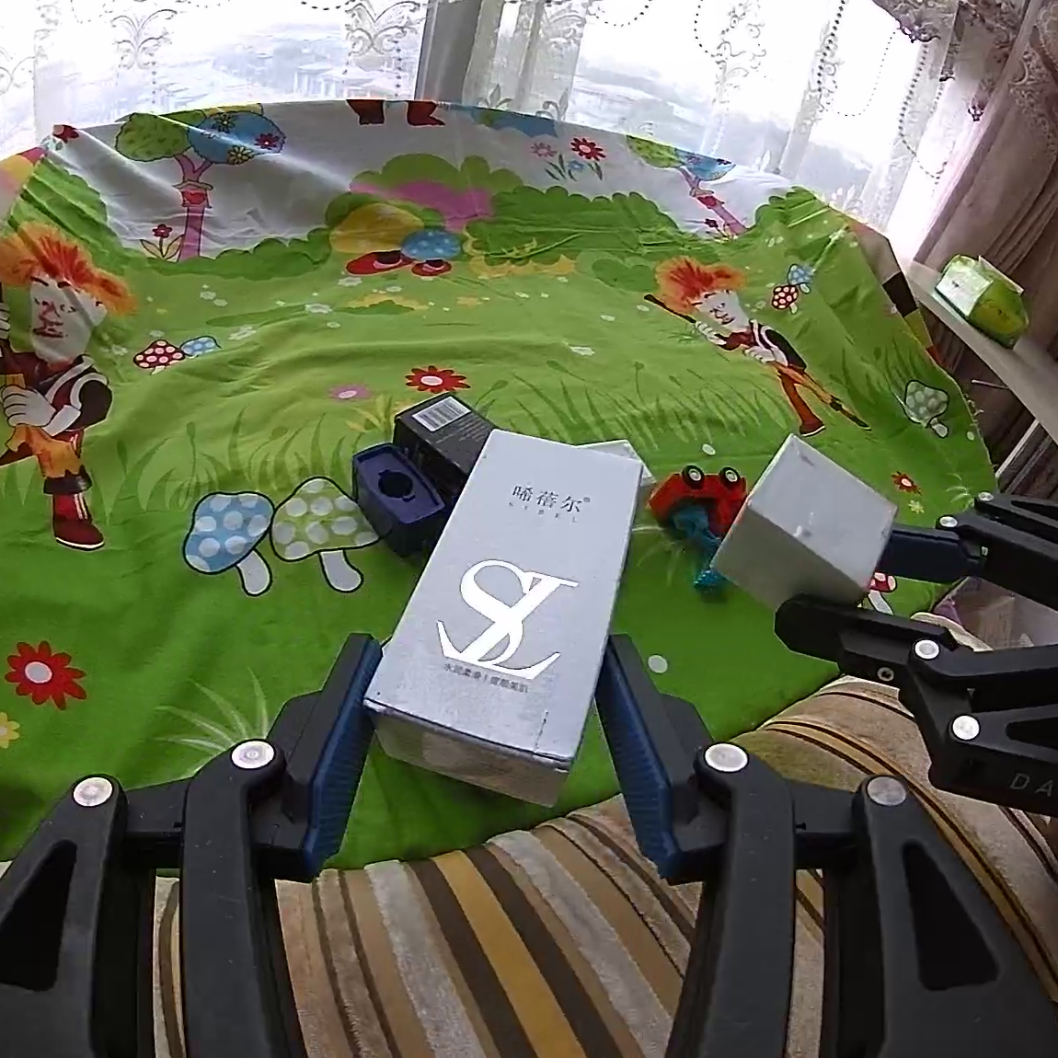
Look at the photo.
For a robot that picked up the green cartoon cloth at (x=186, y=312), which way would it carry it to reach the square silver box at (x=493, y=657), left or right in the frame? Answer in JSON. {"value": "right"}
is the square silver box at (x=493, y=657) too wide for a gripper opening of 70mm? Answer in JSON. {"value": false}
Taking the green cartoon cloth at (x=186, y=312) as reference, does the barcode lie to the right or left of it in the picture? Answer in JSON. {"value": "right"}
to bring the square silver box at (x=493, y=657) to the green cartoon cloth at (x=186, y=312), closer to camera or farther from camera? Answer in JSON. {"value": "farther"}
